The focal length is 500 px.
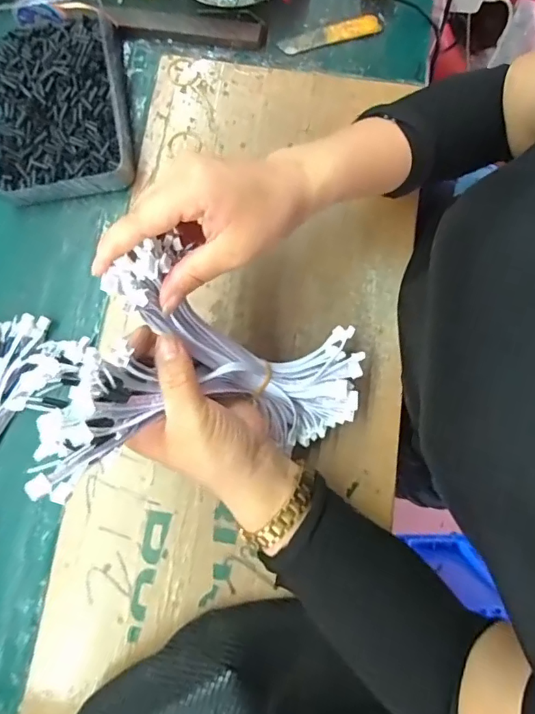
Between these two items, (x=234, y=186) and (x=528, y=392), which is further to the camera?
(x=234, y=186)

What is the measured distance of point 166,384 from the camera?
12.17 inches

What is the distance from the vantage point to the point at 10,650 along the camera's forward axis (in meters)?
0.474

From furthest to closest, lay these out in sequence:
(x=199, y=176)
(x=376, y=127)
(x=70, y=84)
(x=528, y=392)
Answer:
(x=70, y=84) → (x=376, y=127) → (x=199, y=176) → (x=528, y=392)

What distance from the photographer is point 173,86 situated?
17.49 inches

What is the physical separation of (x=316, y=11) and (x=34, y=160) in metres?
0.307

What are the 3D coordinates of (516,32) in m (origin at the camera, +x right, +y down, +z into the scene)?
(0.422, -0.548, 0.709)

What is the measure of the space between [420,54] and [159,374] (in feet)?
1.289

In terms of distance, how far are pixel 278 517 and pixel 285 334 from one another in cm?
15.0

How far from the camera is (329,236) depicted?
0.433m

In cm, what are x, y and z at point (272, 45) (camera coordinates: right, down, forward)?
(0.4, -30.8, 43.7)

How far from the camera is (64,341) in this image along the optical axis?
17.56 inches

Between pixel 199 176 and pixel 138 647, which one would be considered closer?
pixel 199 176

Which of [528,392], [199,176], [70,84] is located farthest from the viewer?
[70,84]

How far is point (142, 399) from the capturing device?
1.023ft

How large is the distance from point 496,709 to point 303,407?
205mm

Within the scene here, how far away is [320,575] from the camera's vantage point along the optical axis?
361 millimetres

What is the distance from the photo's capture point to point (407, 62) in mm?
431

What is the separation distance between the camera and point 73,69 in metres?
0.424

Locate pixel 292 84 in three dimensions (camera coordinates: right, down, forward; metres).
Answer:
(0.024, -0.267, 0.440)

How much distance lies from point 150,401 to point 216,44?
0.350 metres

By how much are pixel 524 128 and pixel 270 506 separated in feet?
1.054
